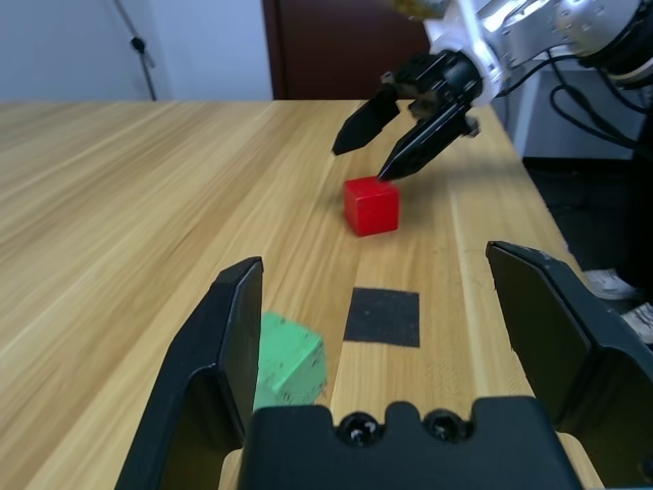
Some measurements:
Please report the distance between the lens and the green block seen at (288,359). 7.8 in
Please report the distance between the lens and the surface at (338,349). 10.0 in
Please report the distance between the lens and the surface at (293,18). 64.5 in
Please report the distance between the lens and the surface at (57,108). 29.7 in
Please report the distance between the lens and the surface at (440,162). 19.2 in
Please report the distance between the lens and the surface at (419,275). 12.4 in
